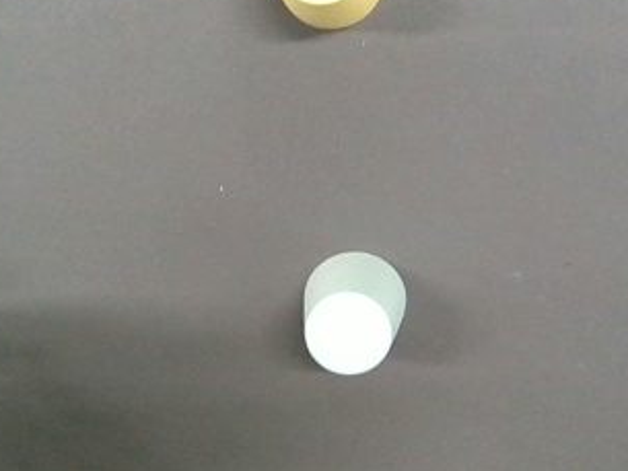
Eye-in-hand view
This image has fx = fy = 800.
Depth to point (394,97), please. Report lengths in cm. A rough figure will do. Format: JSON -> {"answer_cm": 57}
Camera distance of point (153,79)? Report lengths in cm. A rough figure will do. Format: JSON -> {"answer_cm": 58}
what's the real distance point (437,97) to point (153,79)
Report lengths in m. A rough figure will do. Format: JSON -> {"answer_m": 0.20}
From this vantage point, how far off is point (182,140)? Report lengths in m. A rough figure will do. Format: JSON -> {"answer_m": 0.59}
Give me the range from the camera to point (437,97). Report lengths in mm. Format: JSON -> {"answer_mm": 562}
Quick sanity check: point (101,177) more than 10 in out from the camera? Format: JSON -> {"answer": true}
